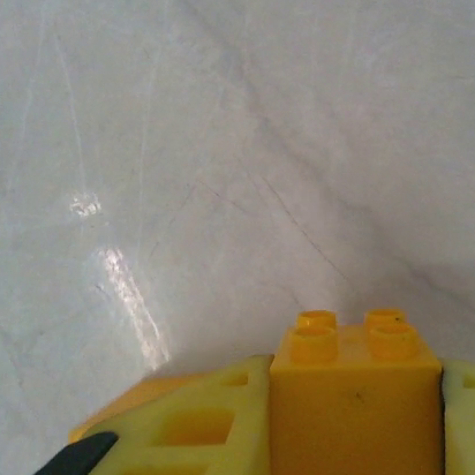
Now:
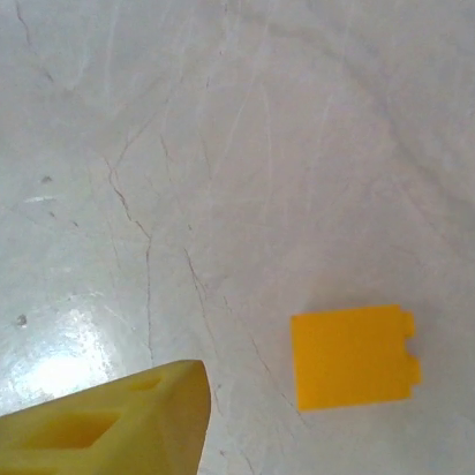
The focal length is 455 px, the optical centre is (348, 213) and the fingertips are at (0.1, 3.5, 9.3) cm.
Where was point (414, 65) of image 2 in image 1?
out of view
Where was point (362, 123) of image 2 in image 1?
[207, 94]
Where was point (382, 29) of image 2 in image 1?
out of view
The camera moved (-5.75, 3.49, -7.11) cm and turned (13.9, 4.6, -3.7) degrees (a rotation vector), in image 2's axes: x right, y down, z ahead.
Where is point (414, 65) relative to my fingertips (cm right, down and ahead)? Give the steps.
Same point in image 1: out of view, so can't triangulate
Depth ≈ 21.2 cm
Right of the camera = (x - centre x) * depth / focal length = (414 - 348) * 21.2 / 455 = 3.1 cm
Down from the camera = (y - centre y) * depth / focal length = (65 - 213) * 21.2 / 455 = -6.9 cm
Offset = (right, down, depth) - fingertips = (3.1, -6.9, 21.2) - (0.1, 3.5, 9.3) = (3.0, -10.4, 11.9) cm
Between the fingers? no
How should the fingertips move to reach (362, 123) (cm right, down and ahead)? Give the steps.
Same point in image 1: (207, 94)
Lens distortion: small
Without the rotation = (207, 94) rotated by (-13.9, -4.6, 3.7) degrees = (176, 195)
Parallax in x = 176 - 362 = -186 px
Pixels from centre = 176 - 348 = -172 px
Depth = (focal length * move right - pixels from centre * move ahead) / parallax = (455 * (-5.75) - (-172) * (-7.11)) / (-186) = (-2616.25 - 1222.92) / (-186) = -3839.17 / (-186) = 20.6 cm
Right of the camera = (x - centre x) * depth / focal length = (362 - 348) * 20.6 / 455 = 0.6 cm
Down from the camera = (y - centre y) * depth / focal length = (123 - 213) * 20.6 / 455 = -4.1 cm
Offset = (right, down, depth) - fingertips = (0.6, -4.1, 20.6) - (0.1, 3.5, 9.3) = (0.5, -7.6, 11.3) cm
Between the fingers? no
